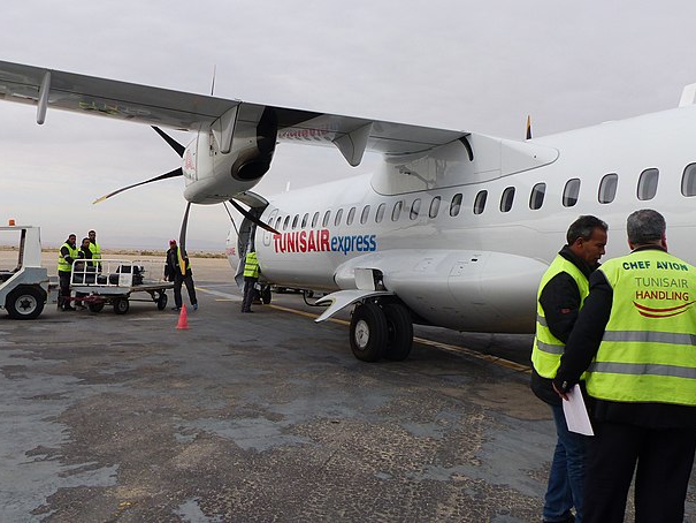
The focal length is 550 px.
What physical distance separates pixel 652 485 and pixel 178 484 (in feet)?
9.82

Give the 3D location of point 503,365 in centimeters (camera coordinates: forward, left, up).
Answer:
(857, -243, -163)

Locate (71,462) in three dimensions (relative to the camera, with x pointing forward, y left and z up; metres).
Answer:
(4.27, 2.10, -1.53)

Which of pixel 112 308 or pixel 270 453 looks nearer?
pixel 270 453

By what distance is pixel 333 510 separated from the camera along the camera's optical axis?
3539mm

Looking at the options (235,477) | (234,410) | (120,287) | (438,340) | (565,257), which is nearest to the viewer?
(565,257)

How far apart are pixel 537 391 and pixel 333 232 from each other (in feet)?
27.4

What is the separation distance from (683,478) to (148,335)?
9670 mm

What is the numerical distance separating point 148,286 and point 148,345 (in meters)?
5.41

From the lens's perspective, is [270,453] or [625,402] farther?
[270,453]

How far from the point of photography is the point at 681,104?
6751 mm

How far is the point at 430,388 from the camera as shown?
6.95 meters

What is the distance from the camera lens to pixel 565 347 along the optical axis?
283cm

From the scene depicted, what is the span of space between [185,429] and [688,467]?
13.4ft

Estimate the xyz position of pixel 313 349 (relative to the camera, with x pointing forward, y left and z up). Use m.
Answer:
(9.61, 0.59, -1.53)

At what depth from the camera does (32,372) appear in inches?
284

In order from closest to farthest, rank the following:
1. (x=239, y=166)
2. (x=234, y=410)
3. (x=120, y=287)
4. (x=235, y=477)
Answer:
1. (x=235, y=477)
2. (x=234, y=410)
3. (x=239, y=166)
4. (x=120, y=287)

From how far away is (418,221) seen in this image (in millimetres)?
8955

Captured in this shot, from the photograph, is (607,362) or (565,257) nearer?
(607,362)

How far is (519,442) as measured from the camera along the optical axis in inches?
195

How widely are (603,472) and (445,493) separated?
148 centimetres

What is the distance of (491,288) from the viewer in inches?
286

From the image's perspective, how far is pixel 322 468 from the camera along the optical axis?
423cm
